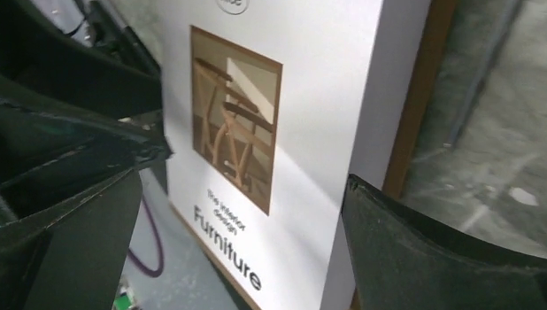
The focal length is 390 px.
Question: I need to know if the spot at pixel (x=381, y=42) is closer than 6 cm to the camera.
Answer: No

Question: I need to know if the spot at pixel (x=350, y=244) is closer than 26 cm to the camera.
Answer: Yes

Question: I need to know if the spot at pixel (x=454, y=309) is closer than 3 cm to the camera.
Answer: No

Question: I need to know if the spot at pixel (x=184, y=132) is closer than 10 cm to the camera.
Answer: No

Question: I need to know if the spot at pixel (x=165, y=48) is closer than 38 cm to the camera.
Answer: Yes

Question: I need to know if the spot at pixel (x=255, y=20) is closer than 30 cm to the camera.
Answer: Yes

